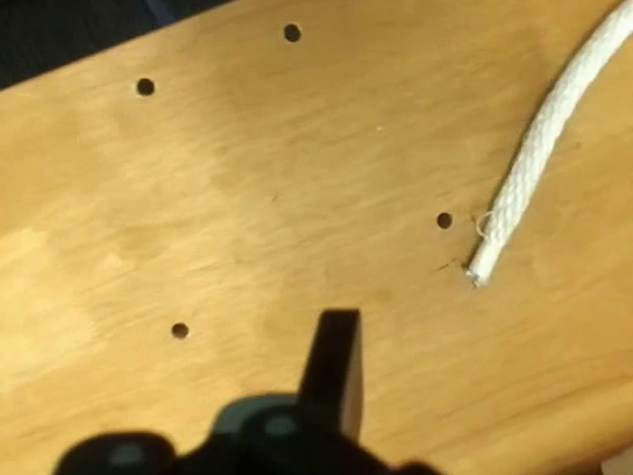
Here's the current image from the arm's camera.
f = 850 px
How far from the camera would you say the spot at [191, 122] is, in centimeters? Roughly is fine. About 46 centimeters
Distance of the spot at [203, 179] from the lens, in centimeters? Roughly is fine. About 47 centimeters
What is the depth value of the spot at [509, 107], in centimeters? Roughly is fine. About 47 centimeters
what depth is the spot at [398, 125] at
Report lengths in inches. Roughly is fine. About 18 inches
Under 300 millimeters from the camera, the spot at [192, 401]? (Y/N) N
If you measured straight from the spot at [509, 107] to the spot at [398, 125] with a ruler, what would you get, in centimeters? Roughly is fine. About 6 centimeters
